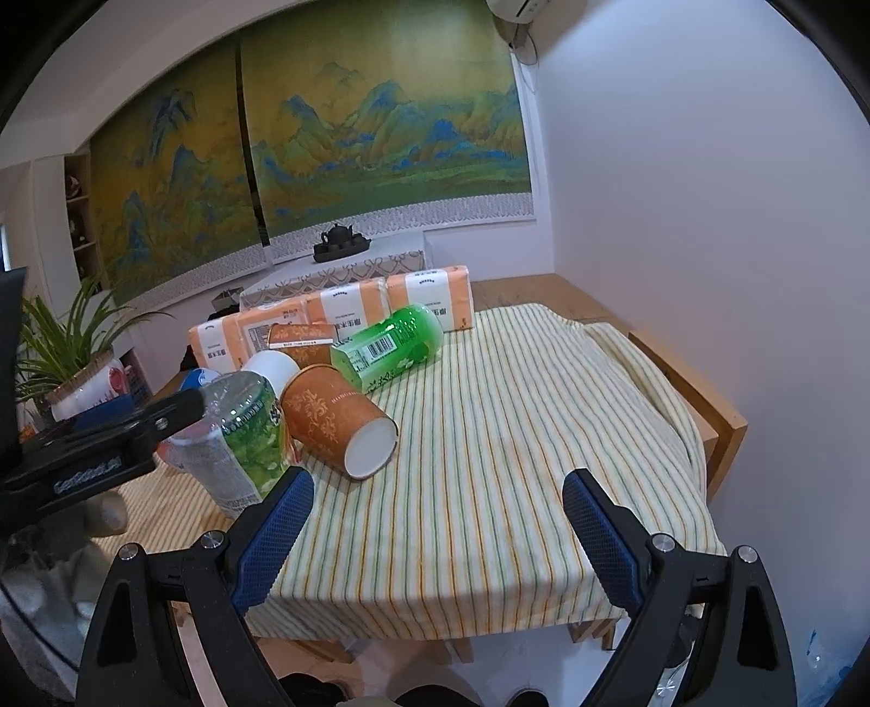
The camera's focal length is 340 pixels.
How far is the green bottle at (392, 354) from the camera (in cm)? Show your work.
True size: about 5.9 cm
Edges: (375, 324), (402, 372)
Size in pixels = sqrt((402 - 375)^2 + (372 - 324)^2) = 55 px
Distance = focal length * true size / size in pixels = 340 * 5.9 / 55 = 36.5 cm
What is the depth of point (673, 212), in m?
0.711
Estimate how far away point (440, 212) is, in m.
1.621
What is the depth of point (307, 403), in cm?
24.5
